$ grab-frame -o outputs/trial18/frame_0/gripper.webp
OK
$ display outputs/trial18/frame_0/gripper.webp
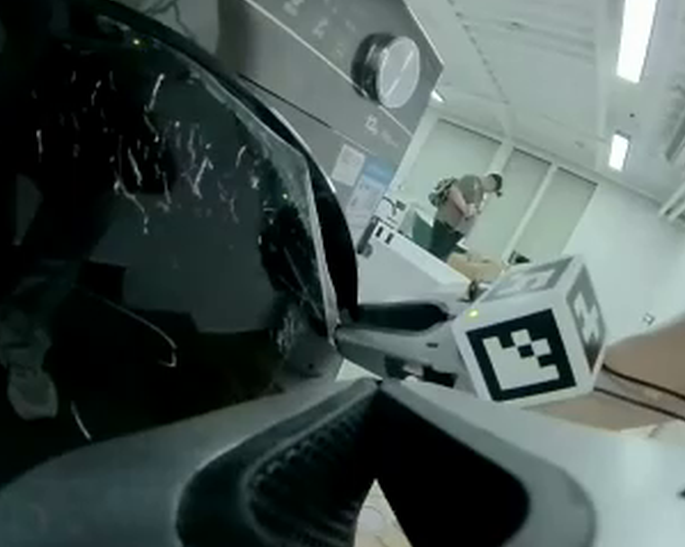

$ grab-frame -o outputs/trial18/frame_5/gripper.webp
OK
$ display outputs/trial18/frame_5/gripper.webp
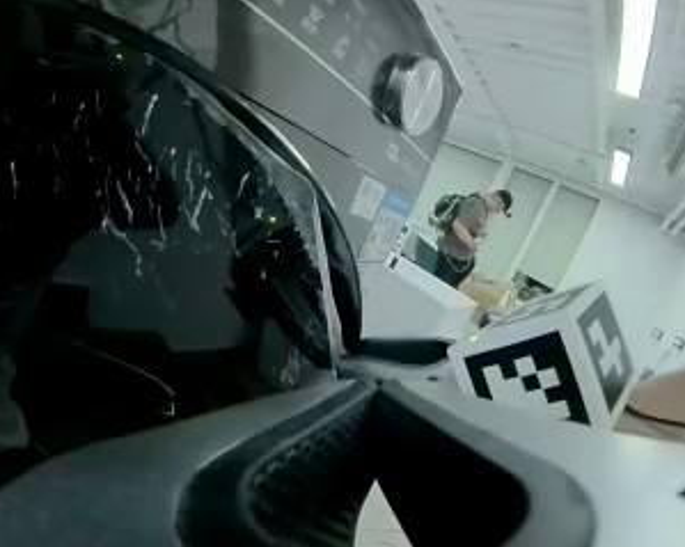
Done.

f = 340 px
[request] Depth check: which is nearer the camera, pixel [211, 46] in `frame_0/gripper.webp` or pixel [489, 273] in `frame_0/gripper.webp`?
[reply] pixel [211, 46] in `frame_0/gripper.webp`
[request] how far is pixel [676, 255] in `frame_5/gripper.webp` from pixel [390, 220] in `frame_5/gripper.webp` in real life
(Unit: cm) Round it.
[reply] 560
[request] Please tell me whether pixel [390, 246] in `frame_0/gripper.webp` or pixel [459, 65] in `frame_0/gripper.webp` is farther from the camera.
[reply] pixel [459, 65] in `frame_0/gripper.webp`
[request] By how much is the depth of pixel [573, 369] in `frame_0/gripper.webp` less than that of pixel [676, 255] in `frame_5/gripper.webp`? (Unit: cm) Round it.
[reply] 342
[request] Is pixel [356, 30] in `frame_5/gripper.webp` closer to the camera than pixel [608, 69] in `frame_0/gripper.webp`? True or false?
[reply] true
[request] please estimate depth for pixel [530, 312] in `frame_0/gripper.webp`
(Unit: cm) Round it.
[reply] 17
